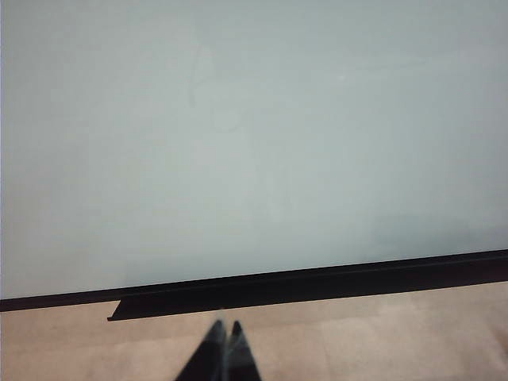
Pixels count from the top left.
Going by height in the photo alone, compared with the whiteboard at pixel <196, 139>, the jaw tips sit lower.
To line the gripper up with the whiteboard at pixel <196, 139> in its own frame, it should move 7 centimeters to the left and 8 centimeters down.
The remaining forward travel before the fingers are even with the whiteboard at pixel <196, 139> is 35 centimeters.
